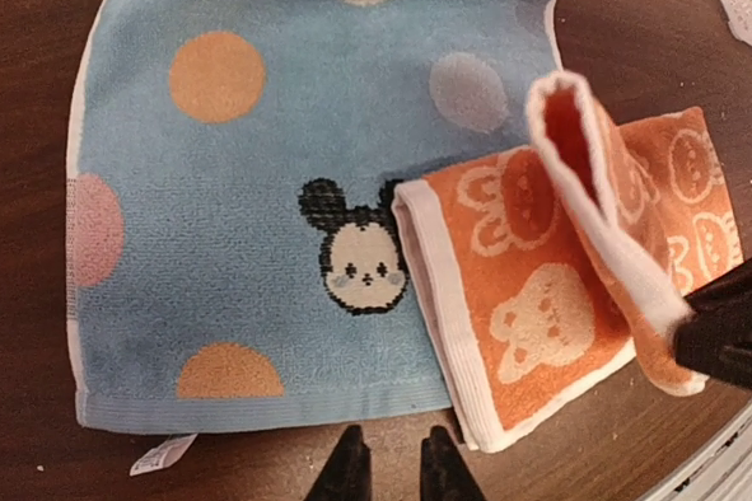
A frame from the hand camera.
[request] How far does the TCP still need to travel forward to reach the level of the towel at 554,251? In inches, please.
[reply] Counting only the direction the gripper points, the towel at 554,251 is ahead of the jaw tips by 4.1 inches.
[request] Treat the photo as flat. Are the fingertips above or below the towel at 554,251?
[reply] In the photo, the fingertips are below the towel at 554,251.
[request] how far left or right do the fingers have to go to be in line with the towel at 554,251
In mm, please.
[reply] The lateral offset of the towel at 554,251 from the gripper fingertips is 74 millimeters right.
